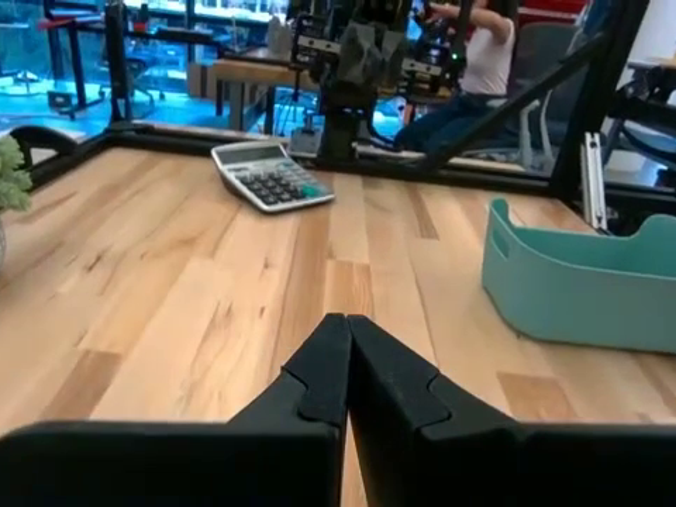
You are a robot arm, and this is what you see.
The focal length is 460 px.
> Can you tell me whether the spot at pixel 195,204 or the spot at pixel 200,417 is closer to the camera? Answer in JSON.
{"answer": "spot at pixel 200,417"}
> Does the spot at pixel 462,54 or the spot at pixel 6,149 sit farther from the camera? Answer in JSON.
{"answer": "spot at pixel 462,54"}
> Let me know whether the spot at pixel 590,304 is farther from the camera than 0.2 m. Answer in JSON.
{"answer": true}
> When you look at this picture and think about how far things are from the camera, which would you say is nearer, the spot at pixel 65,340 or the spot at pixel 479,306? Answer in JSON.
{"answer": "spot at pixel 65,340"}
